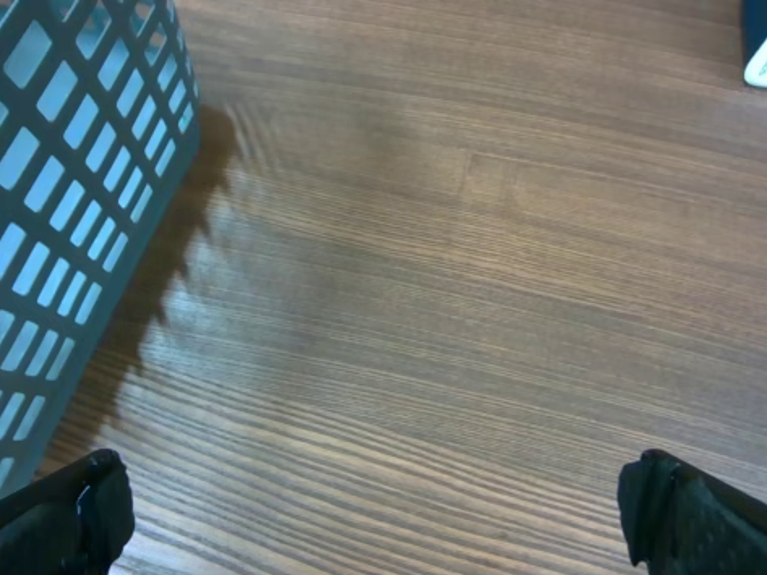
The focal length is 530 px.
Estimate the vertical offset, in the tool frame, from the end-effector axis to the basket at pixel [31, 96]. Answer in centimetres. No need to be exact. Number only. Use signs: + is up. 5
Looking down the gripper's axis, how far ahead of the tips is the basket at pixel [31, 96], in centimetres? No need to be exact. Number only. 16
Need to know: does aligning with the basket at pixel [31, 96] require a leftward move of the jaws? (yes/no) Yes
